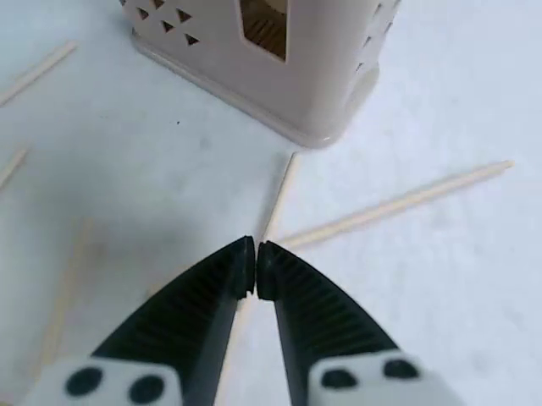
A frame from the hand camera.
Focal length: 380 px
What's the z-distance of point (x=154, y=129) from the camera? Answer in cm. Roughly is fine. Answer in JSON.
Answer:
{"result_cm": 22}
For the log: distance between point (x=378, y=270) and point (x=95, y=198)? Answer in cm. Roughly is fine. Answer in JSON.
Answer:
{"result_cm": 15}
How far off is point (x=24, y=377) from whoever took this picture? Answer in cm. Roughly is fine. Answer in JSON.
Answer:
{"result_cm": 18}
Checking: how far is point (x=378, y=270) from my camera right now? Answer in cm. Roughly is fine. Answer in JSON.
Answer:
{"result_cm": 19}
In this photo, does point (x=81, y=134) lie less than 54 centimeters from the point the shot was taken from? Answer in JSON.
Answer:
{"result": true}
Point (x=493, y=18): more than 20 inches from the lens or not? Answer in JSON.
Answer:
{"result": false}
